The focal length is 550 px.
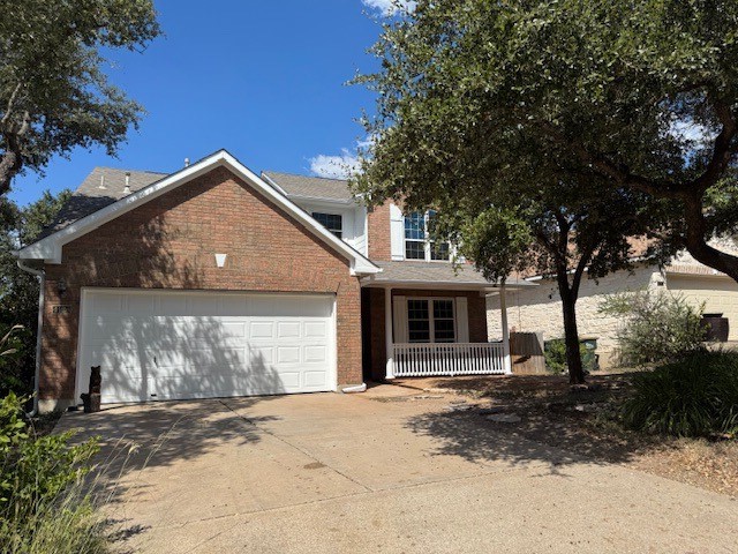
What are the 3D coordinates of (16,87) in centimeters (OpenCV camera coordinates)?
(-793, -427, 1227)

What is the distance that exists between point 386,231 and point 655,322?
9.24 meters

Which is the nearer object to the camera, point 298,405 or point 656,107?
point 656,107

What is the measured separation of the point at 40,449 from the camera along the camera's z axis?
3.84m

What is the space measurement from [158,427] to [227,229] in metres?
5.39

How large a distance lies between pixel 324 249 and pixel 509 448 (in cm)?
800

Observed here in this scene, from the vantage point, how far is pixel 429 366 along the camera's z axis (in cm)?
1836

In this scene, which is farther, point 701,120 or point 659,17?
point 701,120

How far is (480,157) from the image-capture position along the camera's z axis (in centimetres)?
770

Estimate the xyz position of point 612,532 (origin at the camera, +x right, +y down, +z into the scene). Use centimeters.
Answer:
(203, 212, 453)

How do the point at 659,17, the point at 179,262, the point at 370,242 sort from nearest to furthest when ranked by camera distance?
the point at 659,17 → the point at 179,262 → the point at 370,242

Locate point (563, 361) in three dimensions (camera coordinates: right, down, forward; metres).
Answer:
(7.45, 3.25, 20.91)

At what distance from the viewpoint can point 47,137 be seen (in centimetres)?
1534

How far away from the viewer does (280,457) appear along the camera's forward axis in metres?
7.19

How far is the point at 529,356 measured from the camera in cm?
2055

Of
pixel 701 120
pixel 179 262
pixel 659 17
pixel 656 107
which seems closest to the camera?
pixel 659 17

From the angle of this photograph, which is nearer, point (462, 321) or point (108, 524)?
point (108, 524)

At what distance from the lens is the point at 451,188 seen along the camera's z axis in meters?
7.93

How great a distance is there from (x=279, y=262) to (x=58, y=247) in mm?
4810

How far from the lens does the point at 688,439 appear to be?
24.3 feet

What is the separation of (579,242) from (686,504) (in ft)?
28.8

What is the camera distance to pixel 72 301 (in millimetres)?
11539

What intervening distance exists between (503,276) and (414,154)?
27.5 ft
